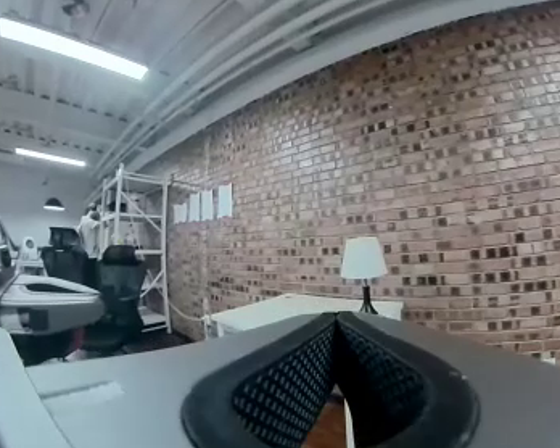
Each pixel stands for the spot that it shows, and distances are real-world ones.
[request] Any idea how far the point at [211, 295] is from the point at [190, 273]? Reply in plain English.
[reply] The distance is about 0.43 meters.
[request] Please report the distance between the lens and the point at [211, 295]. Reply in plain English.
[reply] About 2.34 meters.
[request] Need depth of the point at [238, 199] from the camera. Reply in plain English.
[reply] Approximately 2.09 meters.
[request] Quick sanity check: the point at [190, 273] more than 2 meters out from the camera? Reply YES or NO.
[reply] YES.
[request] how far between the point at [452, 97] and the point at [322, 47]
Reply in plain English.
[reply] Somewhere around 1.10 meters.
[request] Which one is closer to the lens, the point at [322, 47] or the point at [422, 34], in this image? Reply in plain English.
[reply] The closer one is the point at [422, 34].
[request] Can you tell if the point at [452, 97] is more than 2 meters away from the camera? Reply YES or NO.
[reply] NO.
